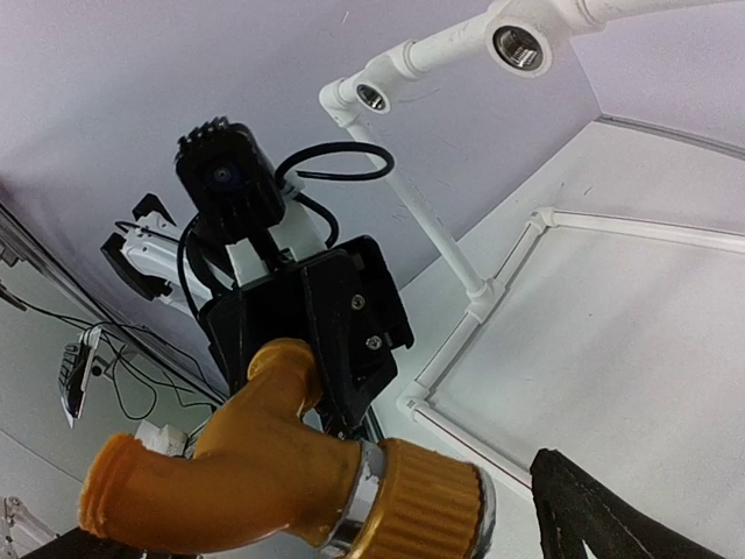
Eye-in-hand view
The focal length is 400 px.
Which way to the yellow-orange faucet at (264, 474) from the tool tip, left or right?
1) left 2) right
1
